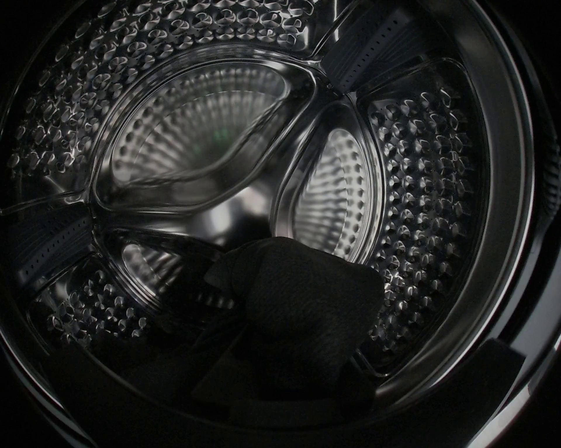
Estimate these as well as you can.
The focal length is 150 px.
Question: For this image, determine the depth of the spot at pixel (161, 315). Answer in centimetres.
Answer: 17.2 centimeters.

Question: the spot at pixel (232, 178) or the spot at pixel (293, 217) nearer to camera
Answer: The spot at pixel (232, 178).

Question: Need the farther of the spot at pixel (294, 214) and the spot at pixel (207, 241) from the camera.
Answer: The spot at pixel (294, 214).

Question: Distance of the spot at pixel (304, 182) from the lens, in centimetres?
Answer: 19.6 centimeters.

Question: Range to the spot at pixel (292, 209), in centimetres?
Answer: 19.5 centimeters.

Question: Determine the distance from the spot at pixel (293, 217) to the spot at pixel (161, 315). Answer in centimetres.
Answer: 25.0 centimeters.

